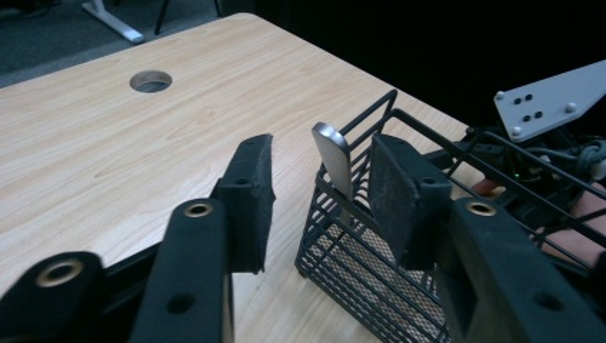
Question: What's the range from the camera to pixel [236, 212]?
Options: 29.5 centimetres | 15.5 centimetres | 8.1 centimetres
Answer: 8.1 centimetres

Question: What's the range from the camera to pixel [125, 60]?
Options: 75.6 centimetres | 41.2 centimetres
Answer: 41.2 centimetres

Question: What's the range from the camera to pixel [285, 312]?
Options: 2.9 centimetres | 11.5 centimetres | 5.8 centimetres | 23.1 centimetres
Answer: 23.1 centimetres

Question: What's the range from the camera to pixel [29, 39]?
Options: 155.7 centimetres | 76.0 centimetres
Answer: 155.7 centimetres

Question: What's the range from the camera to pixel [302, 202]?
Options: 14.2 centimetres | 20.6 centimetres | 43.6 centimetres | 30.0 centimetres
Answer: 30.0 centimetres

Question: What's the range from the camera to pixel [0, 103]?
Options: 73.7 centimetres | 33.0 centimetres | 49.3 centimetres
Answer: 33.0 centimetres

